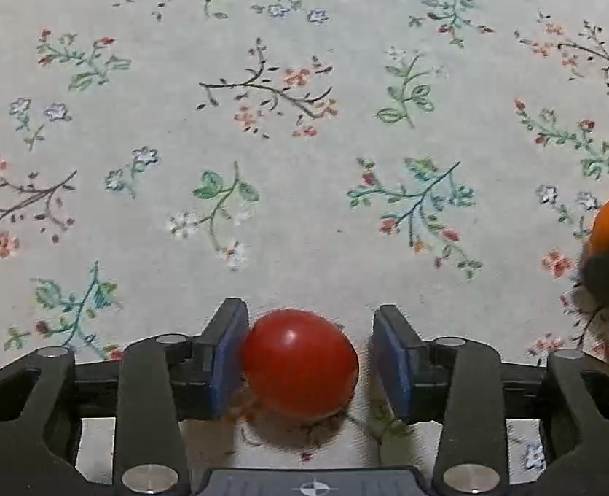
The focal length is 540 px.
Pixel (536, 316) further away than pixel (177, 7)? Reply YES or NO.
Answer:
NO
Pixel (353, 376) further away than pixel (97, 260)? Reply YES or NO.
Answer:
NO
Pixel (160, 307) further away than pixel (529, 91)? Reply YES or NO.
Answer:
NO
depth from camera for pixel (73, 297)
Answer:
Roughly 16.7 cm
